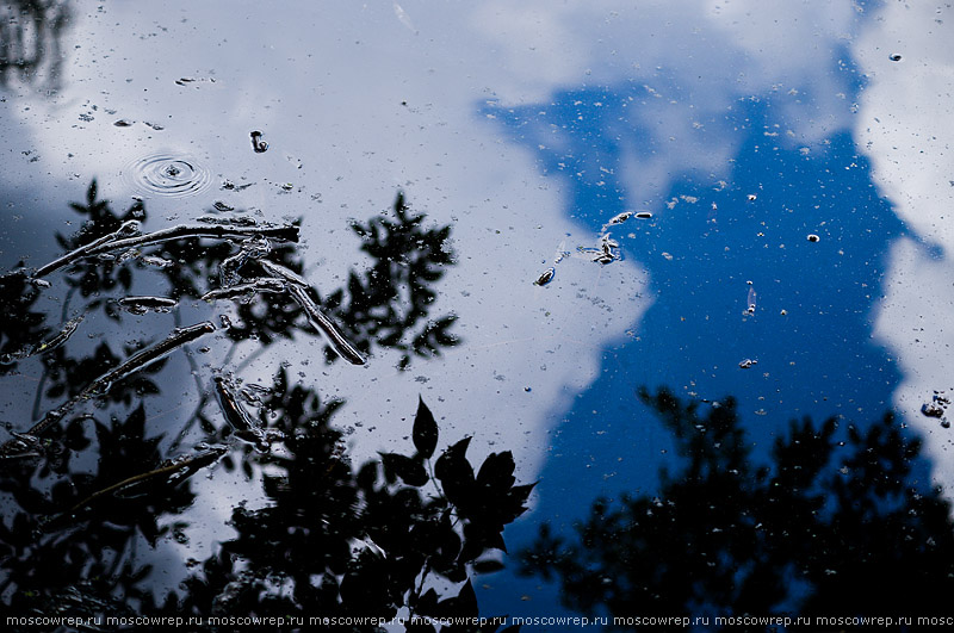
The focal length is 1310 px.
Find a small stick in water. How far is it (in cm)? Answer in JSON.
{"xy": [326, 327], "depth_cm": 87.7}
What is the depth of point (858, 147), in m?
1.047
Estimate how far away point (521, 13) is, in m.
1.161
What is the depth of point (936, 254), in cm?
96.8
